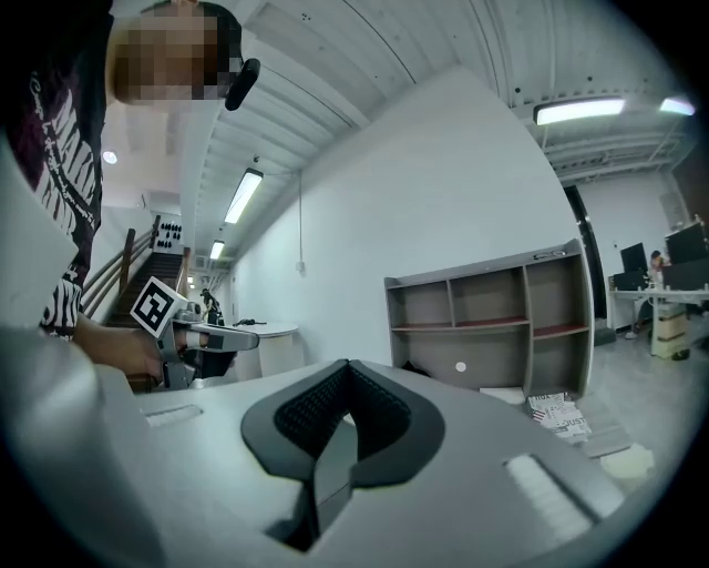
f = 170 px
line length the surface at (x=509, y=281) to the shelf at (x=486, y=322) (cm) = 20.7
